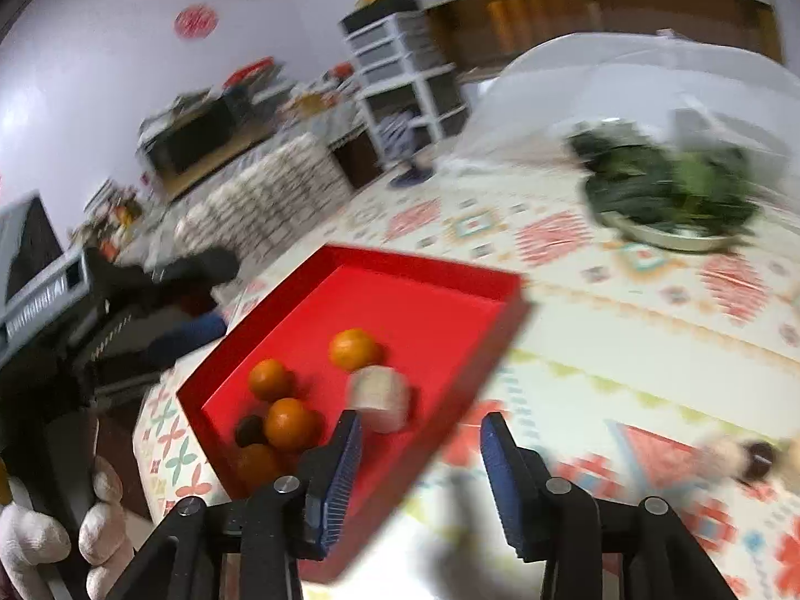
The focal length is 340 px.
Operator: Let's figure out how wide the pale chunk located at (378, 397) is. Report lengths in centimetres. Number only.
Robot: 4
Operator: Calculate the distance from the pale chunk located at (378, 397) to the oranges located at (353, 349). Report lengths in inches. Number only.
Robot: 2
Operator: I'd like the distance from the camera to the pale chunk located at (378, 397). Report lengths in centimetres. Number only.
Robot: 19
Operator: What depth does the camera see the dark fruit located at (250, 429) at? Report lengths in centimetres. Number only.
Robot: 22
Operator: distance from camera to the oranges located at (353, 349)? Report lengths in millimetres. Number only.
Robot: 241
